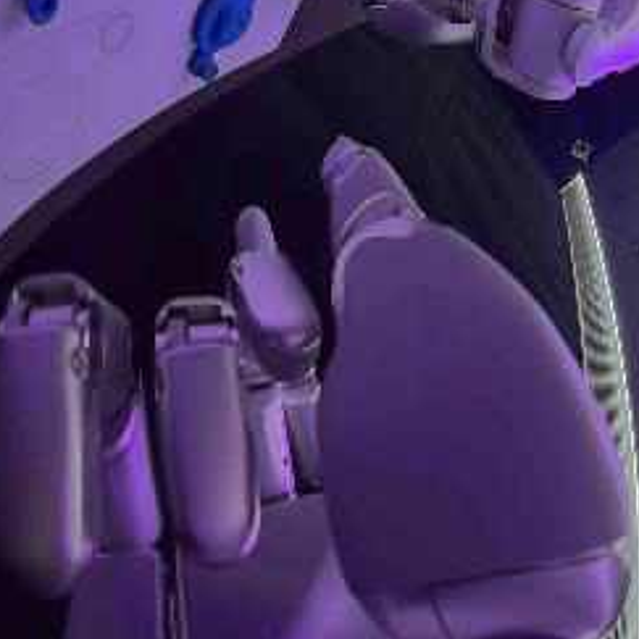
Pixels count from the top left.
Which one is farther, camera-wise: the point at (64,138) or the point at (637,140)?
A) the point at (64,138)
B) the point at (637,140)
B
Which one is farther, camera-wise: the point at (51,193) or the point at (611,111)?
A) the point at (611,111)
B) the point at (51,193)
A
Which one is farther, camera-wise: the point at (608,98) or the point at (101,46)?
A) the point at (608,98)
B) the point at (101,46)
A
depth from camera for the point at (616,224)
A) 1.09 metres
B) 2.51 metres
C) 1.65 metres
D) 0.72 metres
C
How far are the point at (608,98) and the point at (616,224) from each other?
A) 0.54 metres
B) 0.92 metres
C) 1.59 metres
B
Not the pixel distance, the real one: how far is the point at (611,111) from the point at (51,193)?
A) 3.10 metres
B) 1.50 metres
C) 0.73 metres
A
